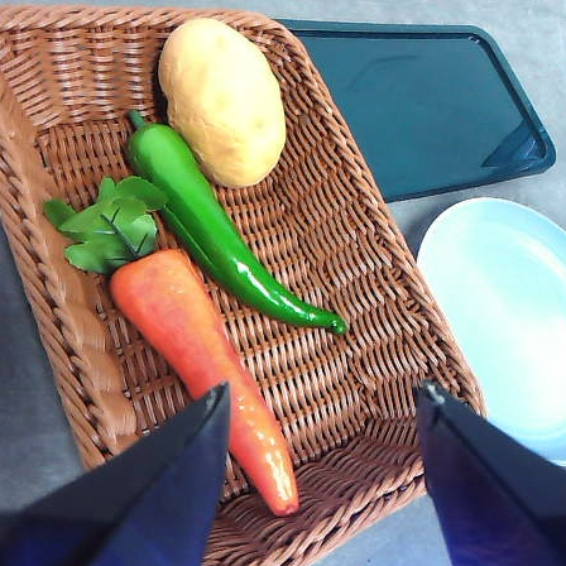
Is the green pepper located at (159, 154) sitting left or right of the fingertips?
Left.
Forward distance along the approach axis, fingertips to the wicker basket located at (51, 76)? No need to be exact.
Approximately 9 inches.
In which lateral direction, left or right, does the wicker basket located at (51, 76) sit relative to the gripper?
Left.
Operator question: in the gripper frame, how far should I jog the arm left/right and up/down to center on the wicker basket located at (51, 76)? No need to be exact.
Left by 6 inches, up by 3 inches.
